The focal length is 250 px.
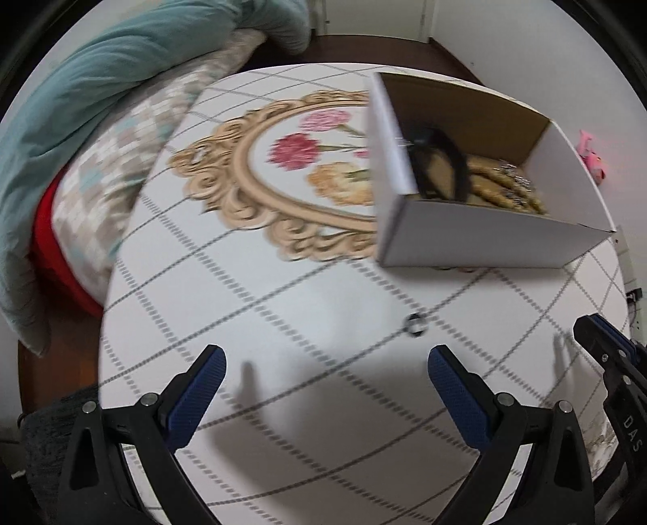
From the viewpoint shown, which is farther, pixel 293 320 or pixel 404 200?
pixel 293 320

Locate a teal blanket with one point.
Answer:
(81, 113)

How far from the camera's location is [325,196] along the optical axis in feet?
0.57

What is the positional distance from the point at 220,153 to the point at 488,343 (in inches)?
10.48

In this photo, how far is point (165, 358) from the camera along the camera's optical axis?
13.7 cm

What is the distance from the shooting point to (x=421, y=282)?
0.15 m

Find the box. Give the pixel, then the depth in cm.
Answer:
(477,242), 11.7 cm

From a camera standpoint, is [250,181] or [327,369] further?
[250,181]

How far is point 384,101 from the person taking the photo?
11.0 centimetres

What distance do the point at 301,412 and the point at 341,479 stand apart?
0.05 m

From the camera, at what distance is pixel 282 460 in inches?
4.53

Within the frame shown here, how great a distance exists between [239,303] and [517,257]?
0.614ft

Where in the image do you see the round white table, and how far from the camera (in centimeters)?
(283, 307), 14.7 centimeters

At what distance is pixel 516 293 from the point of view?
0.14 meters

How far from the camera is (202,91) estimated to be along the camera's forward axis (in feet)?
0.84

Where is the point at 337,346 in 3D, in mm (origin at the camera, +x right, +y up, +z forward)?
(6, -41, 138)

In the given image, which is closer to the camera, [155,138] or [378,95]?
[378,95]

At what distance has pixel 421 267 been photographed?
15.2 cm

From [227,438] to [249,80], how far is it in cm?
39.5

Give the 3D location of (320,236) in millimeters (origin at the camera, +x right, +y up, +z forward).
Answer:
(-3, 25, 162)
